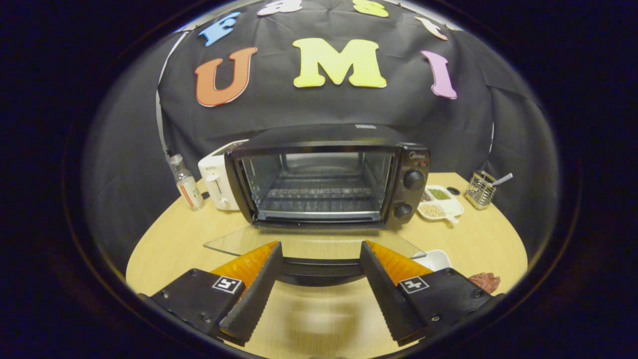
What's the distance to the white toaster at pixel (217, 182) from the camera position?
32.9cm
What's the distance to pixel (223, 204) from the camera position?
36.3cm
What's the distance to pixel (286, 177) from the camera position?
43.6cm
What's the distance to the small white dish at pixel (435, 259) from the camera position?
19.2cm
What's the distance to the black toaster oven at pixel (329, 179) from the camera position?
44.0cm
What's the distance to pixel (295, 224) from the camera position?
29.7cm
